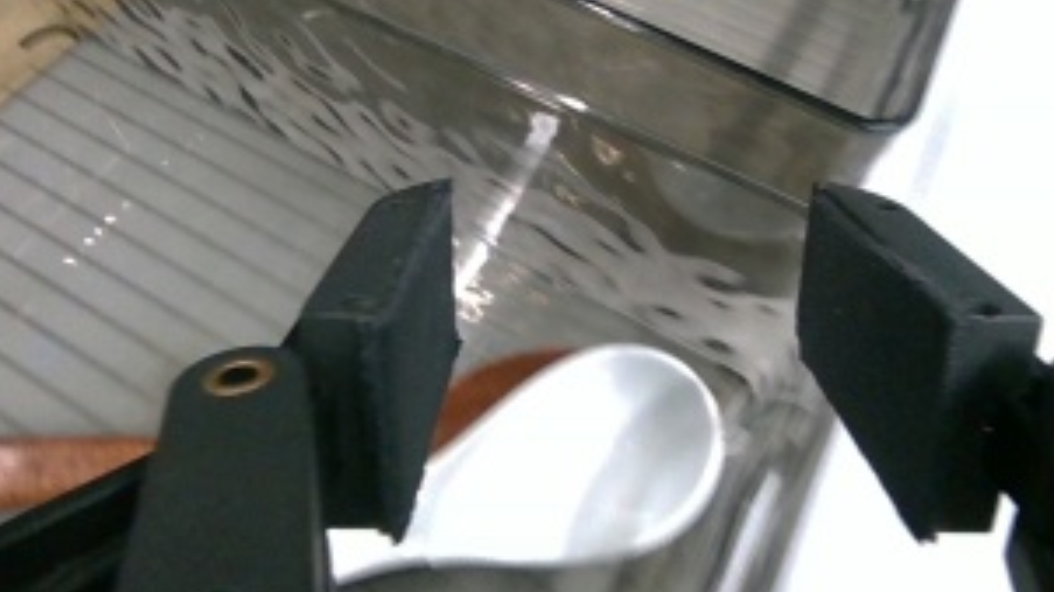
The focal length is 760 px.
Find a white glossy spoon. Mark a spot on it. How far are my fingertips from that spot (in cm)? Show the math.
Where the fingertips would meet: pixel (628, 242), depth ≈ 11.4 cm
White glossy spoon: pixel (593, 460), depth ≈ 16.6 cm
Forward = object depth - fingertip depth = 16.6 - 11.4 = 5.2 cm
Right of the fingertips ≈ -0.3 cm
Down from the fingertips ≈ 5.1 cm
Distance = √(forward² + right² + down²) = √(5.2² + (-0.3)² + 5.1²) = 7.3 cm
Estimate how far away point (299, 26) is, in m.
0.177
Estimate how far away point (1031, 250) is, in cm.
22.9
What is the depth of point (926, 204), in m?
0.236
